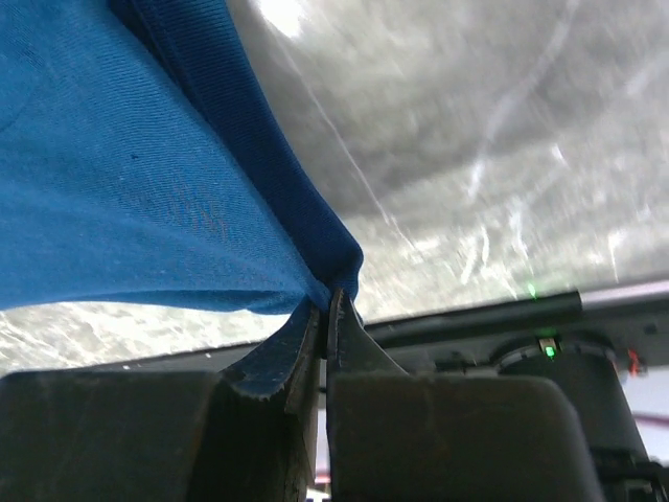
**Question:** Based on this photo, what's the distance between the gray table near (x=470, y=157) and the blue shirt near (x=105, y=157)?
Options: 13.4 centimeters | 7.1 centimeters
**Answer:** 13.4 centimeters

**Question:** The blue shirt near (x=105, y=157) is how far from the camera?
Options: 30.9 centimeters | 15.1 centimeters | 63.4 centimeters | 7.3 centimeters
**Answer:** 15.1 centimeters

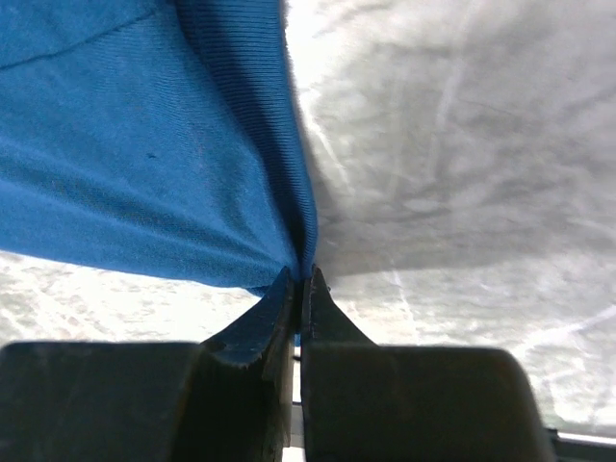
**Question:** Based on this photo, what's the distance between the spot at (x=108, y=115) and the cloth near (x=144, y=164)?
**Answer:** 1.8 centimeters.

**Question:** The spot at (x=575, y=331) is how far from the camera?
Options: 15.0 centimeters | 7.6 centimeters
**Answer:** 15.0 centimeters

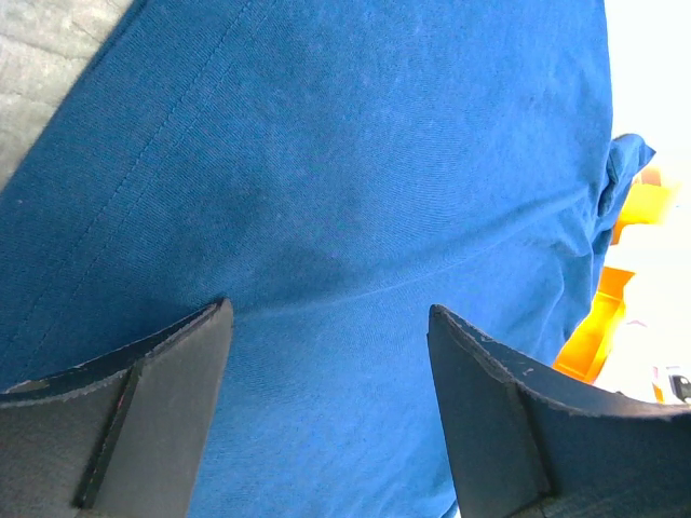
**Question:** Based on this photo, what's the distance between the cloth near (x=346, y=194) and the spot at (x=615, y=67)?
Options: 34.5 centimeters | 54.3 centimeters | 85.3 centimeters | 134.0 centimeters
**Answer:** 34.5 centimeters

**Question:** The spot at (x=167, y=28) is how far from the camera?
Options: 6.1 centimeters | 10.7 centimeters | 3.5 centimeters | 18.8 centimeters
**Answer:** 10.7 centimeters

